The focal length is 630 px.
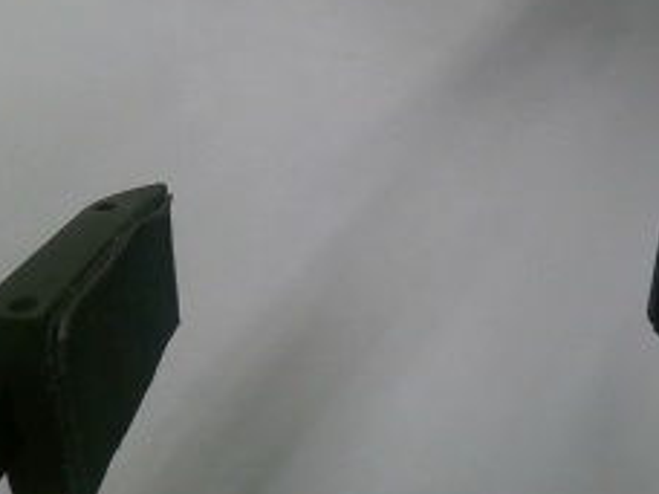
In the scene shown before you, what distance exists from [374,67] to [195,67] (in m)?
0.057

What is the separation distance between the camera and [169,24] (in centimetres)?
19.9

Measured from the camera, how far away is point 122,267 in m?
0.083

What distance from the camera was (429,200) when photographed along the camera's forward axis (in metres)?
0.184

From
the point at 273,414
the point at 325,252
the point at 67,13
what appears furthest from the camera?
the point at 67,13

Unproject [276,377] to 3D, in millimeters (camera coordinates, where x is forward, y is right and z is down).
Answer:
(155, -13, 32)

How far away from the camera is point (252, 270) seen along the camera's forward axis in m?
0.167

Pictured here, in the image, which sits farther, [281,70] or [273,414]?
[281,70]

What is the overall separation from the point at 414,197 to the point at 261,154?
0.153ft

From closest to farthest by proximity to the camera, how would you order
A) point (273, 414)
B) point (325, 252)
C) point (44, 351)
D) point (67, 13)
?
point (44, 351), point (273, 414), point (325, 252), point (67, 13)

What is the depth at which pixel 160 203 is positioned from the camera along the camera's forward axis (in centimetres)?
9.9

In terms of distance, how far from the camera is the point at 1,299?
0.235 ft

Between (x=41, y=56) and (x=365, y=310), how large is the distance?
0.401 feet

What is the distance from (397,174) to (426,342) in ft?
0.169

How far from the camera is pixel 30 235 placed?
0.162 m

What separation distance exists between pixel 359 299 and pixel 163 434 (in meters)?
0.058

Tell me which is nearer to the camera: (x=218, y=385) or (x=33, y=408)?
(x=33, y=408)

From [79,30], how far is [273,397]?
128 millimetres

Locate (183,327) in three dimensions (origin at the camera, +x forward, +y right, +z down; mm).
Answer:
(158, -36, 20)

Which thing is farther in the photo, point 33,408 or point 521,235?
point 521,235

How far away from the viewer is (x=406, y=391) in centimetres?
15.8

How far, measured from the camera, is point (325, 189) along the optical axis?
0.181m

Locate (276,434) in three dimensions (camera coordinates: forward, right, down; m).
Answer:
(0.150, -0.012, 0.044)
